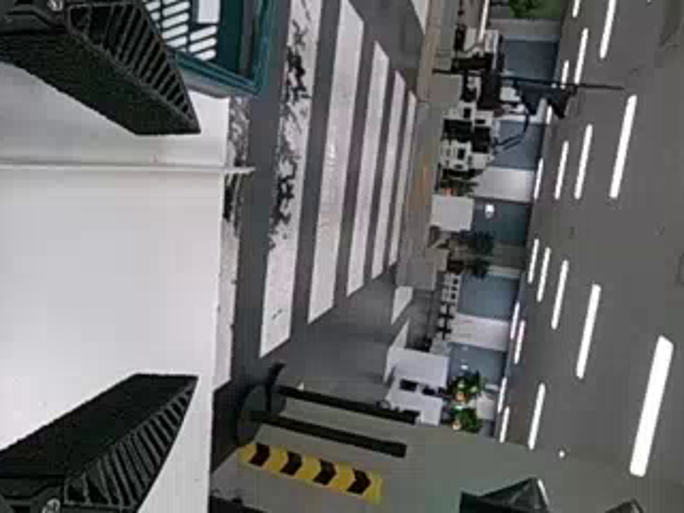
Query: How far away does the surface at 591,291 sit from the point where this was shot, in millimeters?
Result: 6145 mm
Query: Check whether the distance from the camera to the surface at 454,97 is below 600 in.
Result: Yes
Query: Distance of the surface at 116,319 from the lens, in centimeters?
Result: 48.6 cm
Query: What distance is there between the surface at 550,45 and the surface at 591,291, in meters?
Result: 9.708 m
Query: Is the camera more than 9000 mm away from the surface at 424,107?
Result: No
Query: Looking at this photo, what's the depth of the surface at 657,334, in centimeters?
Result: 384.4 cm
